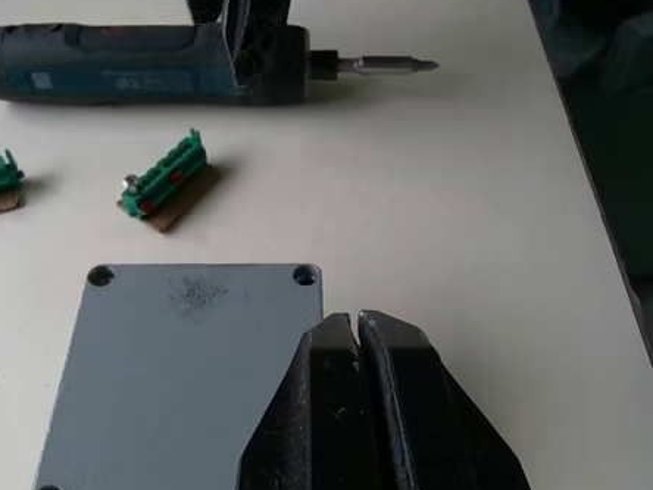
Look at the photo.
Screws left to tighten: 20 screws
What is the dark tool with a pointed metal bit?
An electric screwdriver
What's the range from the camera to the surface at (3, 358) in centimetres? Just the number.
21.8
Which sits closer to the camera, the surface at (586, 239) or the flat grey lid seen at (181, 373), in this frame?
flat grey lid seen at (181, 373)
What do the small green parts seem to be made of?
They seem to be made of plastic.
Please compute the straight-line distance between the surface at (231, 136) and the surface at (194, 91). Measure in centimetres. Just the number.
2.9
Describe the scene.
A pale tabletop holds a dark powered screwdriver, a flat grey panel with holes at its corners, and two small green connector-like parts on brown bases. Black gripper jaws reach in from the bottom edge. The area beyond the table's right edge is dark.
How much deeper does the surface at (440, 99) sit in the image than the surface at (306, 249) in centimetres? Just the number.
6.4
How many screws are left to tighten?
There are 20 screws left to tighten.
